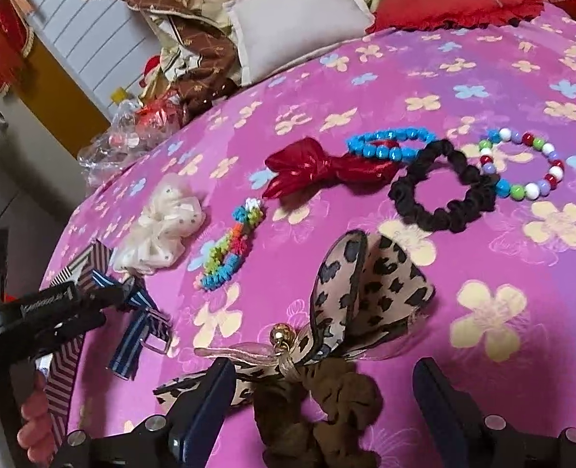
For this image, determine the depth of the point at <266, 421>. roughly 10.9 cm
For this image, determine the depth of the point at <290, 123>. roughly 34.7 cm
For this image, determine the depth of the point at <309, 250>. roughly 19.1 cm
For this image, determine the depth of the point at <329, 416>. roughly 10.2 cm
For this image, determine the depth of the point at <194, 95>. roughly 79.9 cm
